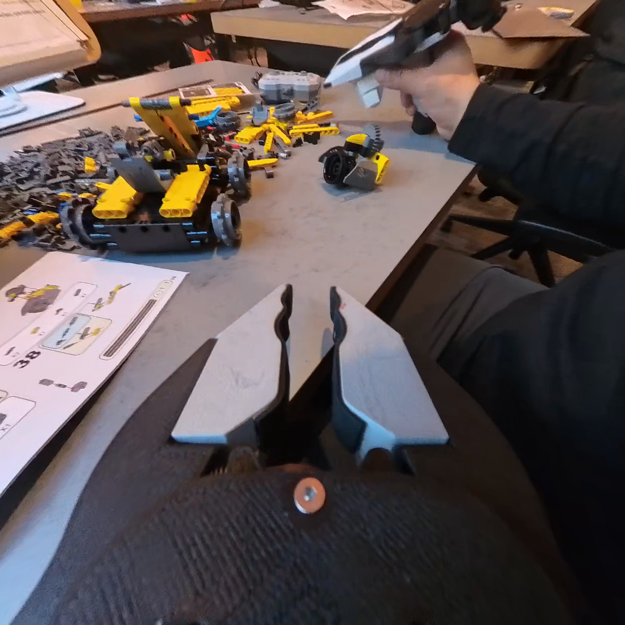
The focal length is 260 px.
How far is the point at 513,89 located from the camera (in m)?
0.474

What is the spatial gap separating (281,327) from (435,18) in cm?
37.7

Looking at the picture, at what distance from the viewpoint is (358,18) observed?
1.762ft

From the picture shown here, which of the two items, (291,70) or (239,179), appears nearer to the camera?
(239,179)

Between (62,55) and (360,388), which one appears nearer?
(360,388)

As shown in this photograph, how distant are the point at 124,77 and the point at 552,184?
257.3 cm

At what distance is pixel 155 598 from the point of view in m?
0.039

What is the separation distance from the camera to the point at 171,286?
0.645 ft

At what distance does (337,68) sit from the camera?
0.341 metres

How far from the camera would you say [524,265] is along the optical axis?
115.1 cm

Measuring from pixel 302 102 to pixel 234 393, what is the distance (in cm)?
54.7

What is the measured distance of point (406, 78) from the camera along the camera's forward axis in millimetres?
315

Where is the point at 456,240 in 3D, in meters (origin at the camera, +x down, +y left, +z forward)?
(-0.358, -0.714, 1.297)

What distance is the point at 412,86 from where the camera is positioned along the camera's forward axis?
319mm

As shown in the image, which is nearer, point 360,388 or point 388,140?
point 360,388

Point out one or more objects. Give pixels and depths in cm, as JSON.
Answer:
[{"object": "office chair", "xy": [541, 236], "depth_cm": 31.1}, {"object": "open instruction booklet", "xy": [67, 338], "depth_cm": 16.7}, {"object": "grey table", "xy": [304, 230], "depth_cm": 24.1}]

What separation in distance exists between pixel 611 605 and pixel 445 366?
0.151 m

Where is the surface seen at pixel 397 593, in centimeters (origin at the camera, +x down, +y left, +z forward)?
(4.2, -1.3, 3.9)
